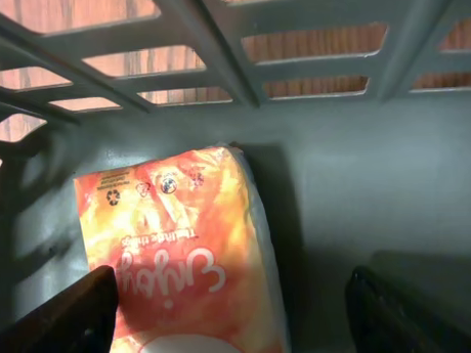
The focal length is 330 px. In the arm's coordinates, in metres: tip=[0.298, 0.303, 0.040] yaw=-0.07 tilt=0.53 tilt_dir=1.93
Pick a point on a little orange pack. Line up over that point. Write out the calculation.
Little orange pack: pixel (172, 214)
Spot straight below the gripper: (225, 287)
Offset right in the image ~ -0.013 m
Offset up in the image ~ 0.022 m
Image right, in the arm's axes = (cos(yaw), sin(yaw)) = (cos(-0.07), sin(-0.07)) = (0.998, -0.070)
Image up, in the arm's axes = (-sin(yaw), cos(yaw)) = (0.070, 0.998)
Move = offset right * image right + offset up * image up = -0.013 * (0.998, -0.070) + 0.022 * (0.070, 0.998) = (-0.011, 0.023) m
Goal = tip + move = (0.298, 0.303) + (-0.011, 0.023) = (0.287, 0.326) m
Length of the move = sqrt((-0.011)**2 + 0.023**2) = 0.025 m
Lined up before moving (within 0.02 m)? 0.025 >= 0.02, so no
